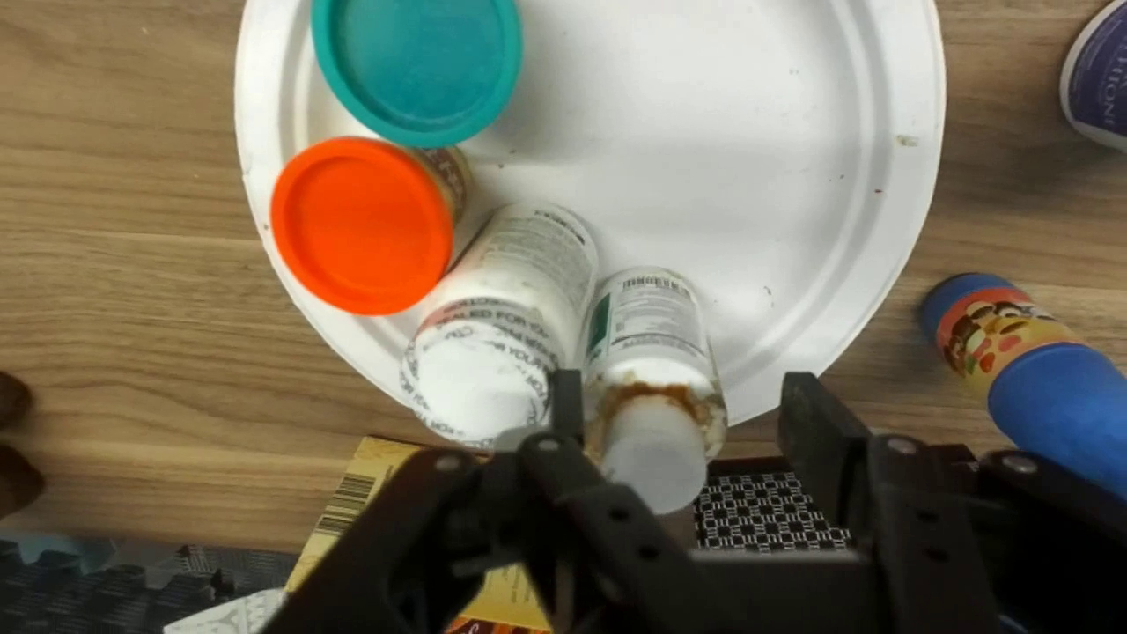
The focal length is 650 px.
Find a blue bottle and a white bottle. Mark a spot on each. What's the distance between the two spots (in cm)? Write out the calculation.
Blue bottle: at (1050, 384), depth ≈ 17.6 cm
White bottle: at (495, 340), depth ≈ 15.8 cm
Difference in the image plane ≈ 14.9 cm
Depth difference = 17.6 - 15.8 = 1.8 cm
Straight-line distance = sqrt(difference in the image plane^2 + depth difference^2) = sqrt(14.9^2 + 1.8^2) = 15.0 cm
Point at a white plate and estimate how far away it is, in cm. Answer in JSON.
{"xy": [722, 121], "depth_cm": 21.0}
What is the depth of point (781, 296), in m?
0.233
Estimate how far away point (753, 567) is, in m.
0.094
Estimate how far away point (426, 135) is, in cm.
16.4
